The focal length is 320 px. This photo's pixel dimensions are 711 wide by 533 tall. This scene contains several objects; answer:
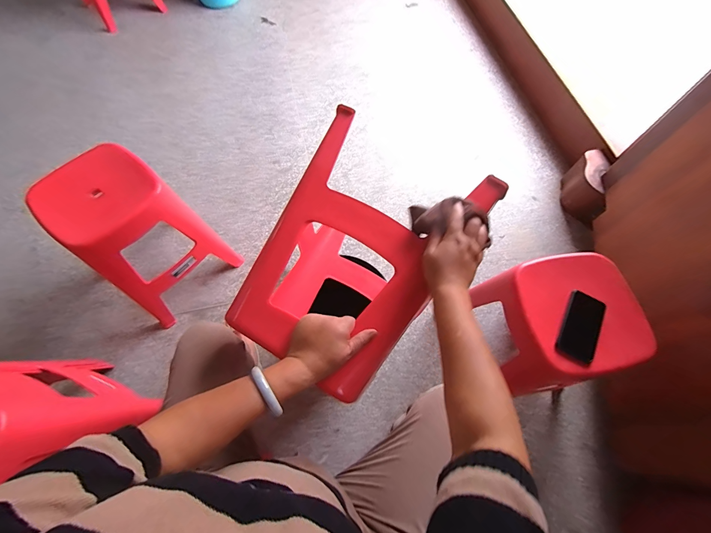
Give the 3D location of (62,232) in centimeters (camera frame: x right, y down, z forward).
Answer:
(-70.8, -8.2, 77.1)

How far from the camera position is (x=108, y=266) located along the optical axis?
852mm

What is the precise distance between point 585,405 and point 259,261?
3.860ft

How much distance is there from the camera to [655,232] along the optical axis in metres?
1.004

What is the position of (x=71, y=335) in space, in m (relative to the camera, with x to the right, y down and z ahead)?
(-1.003, 0.244, 1.127)

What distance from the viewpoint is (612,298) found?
0.757 metres

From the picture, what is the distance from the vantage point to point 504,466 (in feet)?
0.956

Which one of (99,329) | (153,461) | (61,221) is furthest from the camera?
(99,329)

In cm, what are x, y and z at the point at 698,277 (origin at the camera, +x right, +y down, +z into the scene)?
(87.6, 2.8, 81.4)

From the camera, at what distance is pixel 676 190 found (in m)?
0.950

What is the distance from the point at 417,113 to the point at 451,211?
50.98 inches

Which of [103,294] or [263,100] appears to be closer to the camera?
[103,294]

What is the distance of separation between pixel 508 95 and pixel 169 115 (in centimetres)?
172.8

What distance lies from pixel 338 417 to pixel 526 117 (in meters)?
1.680

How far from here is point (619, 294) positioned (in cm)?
75.9

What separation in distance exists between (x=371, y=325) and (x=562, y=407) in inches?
38.01

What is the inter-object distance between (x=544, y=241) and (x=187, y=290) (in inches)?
57.03

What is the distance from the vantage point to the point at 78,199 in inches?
32.65

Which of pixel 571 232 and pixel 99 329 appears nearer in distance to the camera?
pixel 99 329

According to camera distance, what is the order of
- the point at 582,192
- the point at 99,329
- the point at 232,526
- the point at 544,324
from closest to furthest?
the point at 232,526 → the point at 544,324 → the point at 99,329 → the point at 582,192

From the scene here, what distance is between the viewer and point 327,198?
57.6 cm

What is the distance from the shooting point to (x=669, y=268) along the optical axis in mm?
915

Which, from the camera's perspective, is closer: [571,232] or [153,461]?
[153,461]
